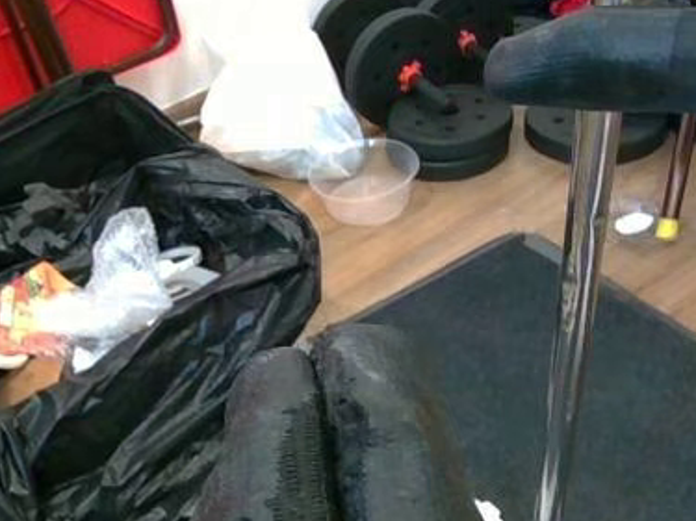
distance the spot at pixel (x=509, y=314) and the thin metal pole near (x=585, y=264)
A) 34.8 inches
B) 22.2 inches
B
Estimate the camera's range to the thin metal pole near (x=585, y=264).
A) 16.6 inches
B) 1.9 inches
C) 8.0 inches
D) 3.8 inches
A
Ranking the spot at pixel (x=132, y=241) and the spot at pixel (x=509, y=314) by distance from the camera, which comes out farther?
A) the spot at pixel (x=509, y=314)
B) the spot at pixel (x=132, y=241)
A
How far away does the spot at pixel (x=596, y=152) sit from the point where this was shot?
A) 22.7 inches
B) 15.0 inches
B
